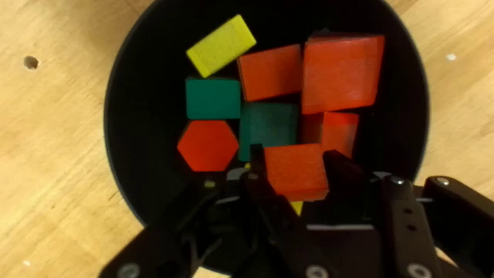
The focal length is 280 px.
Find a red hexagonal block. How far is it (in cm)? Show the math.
Position in the image: (208, 146)
Endpoints: (177, 146), (238, 146)
Span in pixels = 238 - 177 = 61 px
True span: about 3.8 cm
Depth = focal length * true span / span in pixels = 280 * 3.8 / 61 = 17.4 cm
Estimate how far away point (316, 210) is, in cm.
20.4
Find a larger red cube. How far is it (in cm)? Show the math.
Position in the image: (341, 73)
Endpoints: (341, 109), (344, 35)
Span in pixels = sqrt((344 - 341)^2 + (109 - 35)^2) = 74 px
True span: about 4.1 cm
Depth = focal length * true span / span in pixels = 280 * 4.1 / 74 = 15.5 cm
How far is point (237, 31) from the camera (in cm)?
15.7
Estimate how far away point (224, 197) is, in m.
0.12
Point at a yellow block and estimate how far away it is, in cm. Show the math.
Position in the image: (222, 45)
Endpoints: (194, 66), (248, 28)
Span in pixels = sqrt((248 - 194)^2 + (66 - 28)^2) = 66 px
True span: about 3.7 cm
Depth = focal length * true span / span in pixels = 280 * 3.7 / 66 = 15.7 cm
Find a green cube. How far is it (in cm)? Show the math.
Position in the image: (269, 124)
Endpoints: (239, 131), (296, 134)
Span in pixels = sqrt((296 - 239)^2 + (134 - 131)^2) = 57 px
True span: about 3.7 cm
Depth = focal length * true span / span in pixels = 280 * 3.7 / 57 = 18.2 cm
